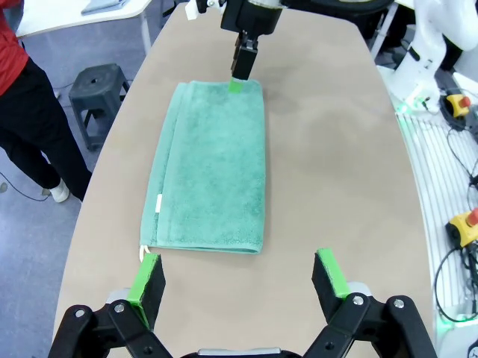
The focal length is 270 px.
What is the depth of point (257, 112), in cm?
50.3
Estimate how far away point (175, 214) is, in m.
0.399
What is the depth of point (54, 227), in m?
1.255
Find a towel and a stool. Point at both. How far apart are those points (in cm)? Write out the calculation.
Towel: pixel (213, 168), depth ≈ 44.1 cm
Stool: pixel (101, 83), depth ≈ 120.1 cm
Offset in the image plane ≈ 82.3 cm
Depth offset = 120.1 - 44.1 = 76.0 cm
Total distance = √(offset in the image plane² + depth offset²) = √(82.3² + 76.0²) = 112.0 cm
